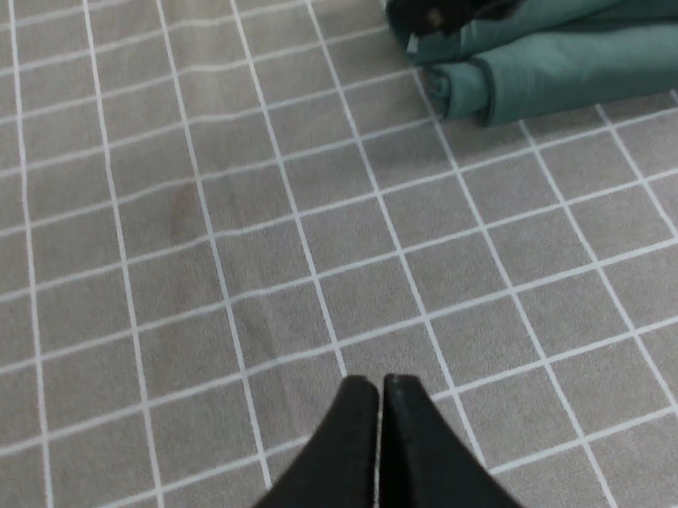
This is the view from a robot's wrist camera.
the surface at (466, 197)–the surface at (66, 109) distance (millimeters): 250
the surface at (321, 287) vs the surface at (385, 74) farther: surface at (385, 74)
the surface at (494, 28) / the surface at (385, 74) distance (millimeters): 72
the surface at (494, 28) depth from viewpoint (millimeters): 369
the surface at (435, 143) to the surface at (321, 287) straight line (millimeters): 114
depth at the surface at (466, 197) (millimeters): 358
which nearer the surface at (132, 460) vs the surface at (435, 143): surface at (132, 460)
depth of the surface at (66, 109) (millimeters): 403
